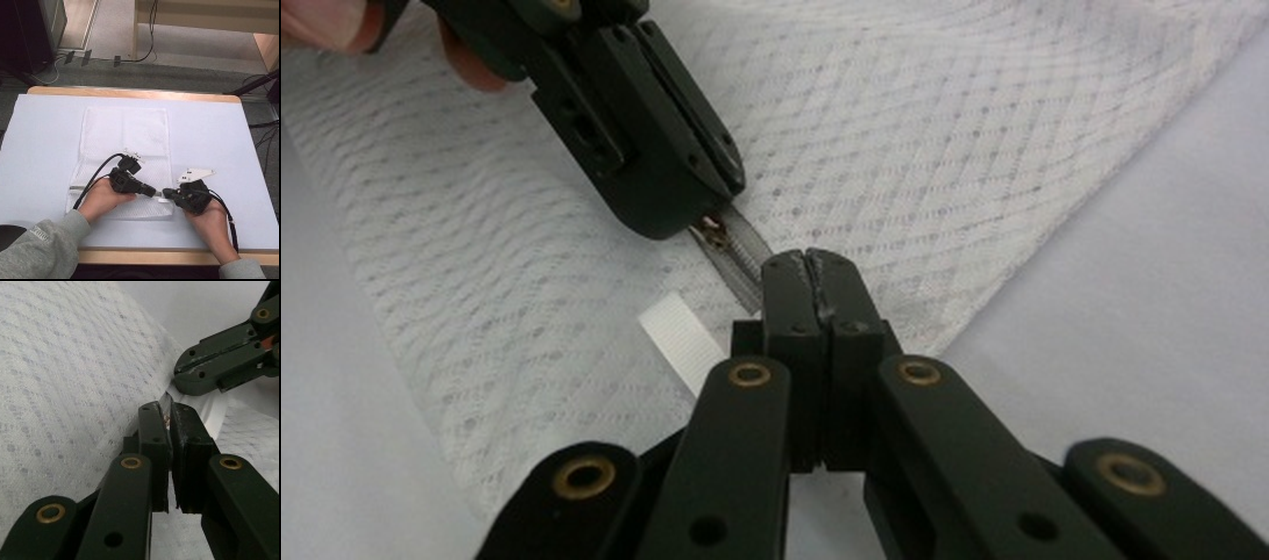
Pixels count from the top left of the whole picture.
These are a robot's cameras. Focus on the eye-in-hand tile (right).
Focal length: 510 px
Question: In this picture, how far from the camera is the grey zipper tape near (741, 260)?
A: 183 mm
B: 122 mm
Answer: B

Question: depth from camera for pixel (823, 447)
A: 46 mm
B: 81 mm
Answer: B

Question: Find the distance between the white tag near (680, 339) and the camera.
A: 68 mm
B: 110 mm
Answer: B

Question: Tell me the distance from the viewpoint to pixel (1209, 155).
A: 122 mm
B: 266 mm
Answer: A

